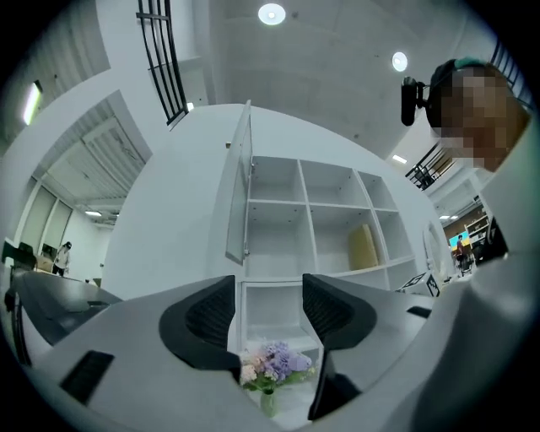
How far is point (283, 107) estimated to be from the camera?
9.587 feet

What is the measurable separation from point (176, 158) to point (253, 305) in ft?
4.552

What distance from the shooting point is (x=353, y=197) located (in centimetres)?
76.5

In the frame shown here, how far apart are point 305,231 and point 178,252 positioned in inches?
29.01

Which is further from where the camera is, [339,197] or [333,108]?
[333,108]

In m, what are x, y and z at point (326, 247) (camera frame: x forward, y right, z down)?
(0.748, 0.350, 0.204)

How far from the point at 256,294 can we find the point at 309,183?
79.9 cm

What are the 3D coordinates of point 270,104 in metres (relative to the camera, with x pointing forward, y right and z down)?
(2.855, 0.001, -3.075)

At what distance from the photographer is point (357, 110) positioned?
2571 millimetres

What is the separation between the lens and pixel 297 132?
1.424 meters

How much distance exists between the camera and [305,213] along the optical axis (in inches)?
23.06

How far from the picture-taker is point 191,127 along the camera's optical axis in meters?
1.303

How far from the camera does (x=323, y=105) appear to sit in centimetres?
269.5

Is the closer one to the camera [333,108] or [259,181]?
[259,181]

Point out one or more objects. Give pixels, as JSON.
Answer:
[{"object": "door", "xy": [238, 195]}]

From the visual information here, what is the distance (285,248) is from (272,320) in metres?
0.394

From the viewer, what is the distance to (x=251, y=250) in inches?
27.31

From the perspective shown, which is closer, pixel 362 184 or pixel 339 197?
pixel 362 184
